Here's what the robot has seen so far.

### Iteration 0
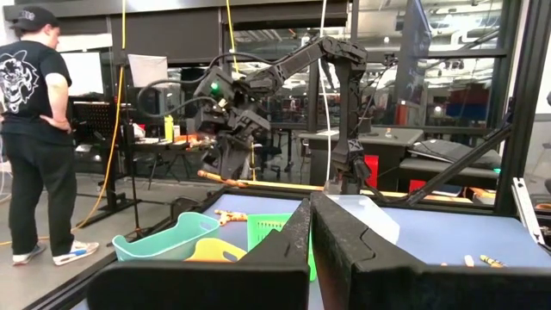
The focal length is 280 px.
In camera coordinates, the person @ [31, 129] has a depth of 1.61 m.

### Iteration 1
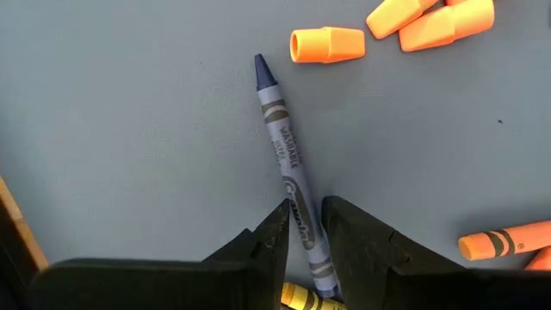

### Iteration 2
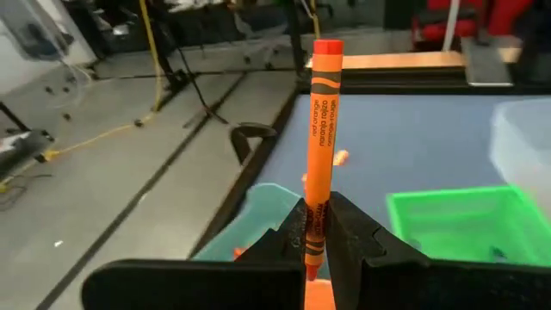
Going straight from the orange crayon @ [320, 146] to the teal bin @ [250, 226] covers 0.25 m.

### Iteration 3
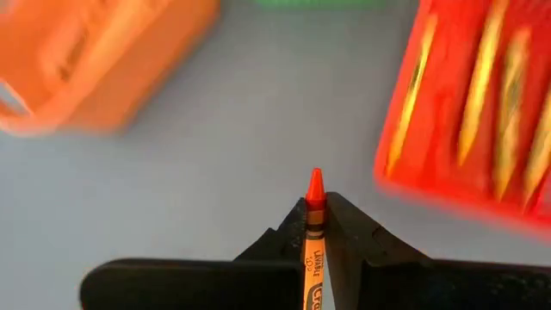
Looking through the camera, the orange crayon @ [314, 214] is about 0.09 m away.
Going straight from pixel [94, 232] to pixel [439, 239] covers 0.23 m.
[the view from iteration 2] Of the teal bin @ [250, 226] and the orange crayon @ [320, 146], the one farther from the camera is the teal bin.
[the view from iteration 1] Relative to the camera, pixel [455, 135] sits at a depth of 0.09 m.
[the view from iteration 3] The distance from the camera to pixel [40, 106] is 0.18 m.
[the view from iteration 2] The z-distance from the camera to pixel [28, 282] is 1.42 m.
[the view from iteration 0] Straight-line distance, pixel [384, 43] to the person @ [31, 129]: 3.44 m.
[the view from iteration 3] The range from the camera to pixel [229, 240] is 0.18 m.
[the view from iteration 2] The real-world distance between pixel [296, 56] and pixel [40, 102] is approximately 3.29 m.
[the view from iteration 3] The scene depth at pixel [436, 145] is 0.17 m.
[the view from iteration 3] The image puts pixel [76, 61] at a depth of 0.20 m.
